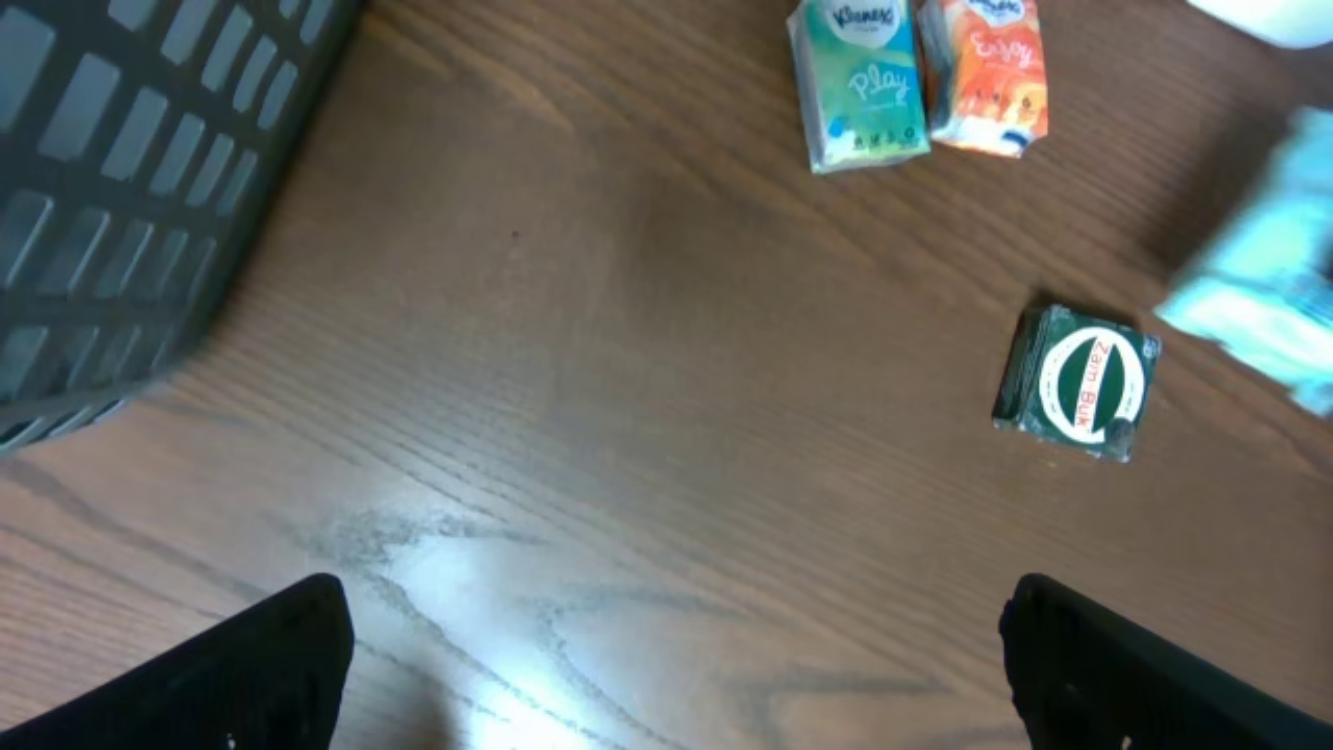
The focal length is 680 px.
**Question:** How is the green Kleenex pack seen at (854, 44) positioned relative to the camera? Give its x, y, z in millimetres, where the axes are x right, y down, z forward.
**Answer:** (81, -148, 299)

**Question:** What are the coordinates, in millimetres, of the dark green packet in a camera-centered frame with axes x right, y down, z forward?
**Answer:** (192, 11, 323)

